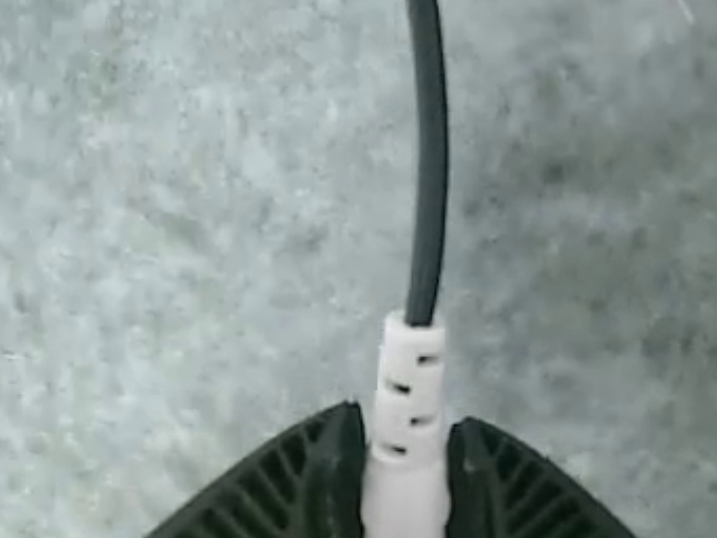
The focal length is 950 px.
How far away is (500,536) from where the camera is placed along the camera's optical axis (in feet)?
0.341

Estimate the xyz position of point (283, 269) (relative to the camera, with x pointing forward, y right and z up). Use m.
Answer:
(0.167, -0.013, 0.000)

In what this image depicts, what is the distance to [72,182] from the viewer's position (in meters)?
0.192

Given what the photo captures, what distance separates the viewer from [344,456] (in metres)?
0.118

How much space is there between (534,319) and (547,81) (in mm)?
37

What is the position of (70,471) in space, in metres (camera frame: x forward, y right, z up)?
(0.190, -0.055, -0.039)

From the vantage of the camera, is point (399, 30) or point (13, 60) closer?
point (399, 30)

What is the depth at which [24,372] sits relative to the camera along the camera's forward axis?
0.646 ft

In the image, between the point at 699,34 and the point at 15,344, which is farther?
the point at 15,344

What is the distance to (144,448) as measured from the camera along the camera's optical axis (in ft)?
0.596

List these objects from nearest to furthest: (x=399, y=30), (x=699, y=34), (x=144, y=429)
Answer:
(x=699, y=34)
(x=399, y=30)
(x=144, y=429)

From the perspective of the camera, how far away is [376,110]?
0.159 m

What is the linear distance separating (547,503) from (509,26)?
7.6 cm

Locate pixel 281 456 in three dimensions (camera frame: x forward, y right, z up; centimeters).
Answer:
(11.8, -0.9, -2.3)

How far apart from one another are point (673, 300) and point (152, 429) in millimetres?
99

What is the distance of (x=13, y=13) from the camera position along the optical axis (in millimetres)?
200

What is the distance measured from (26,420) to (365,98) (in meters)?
0.096

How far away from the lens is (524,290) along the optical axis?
5.75 inches

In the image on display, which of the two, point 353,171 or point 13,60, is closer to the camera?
point 353,171

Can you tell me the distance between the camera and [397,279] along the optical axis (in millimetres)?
157

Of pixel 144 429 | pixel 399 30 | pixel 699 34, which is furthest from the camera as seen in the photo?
pixel 144 429

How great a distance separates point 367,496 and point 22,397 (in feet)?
0.333

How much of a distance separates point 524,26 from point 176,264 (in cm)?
7.7
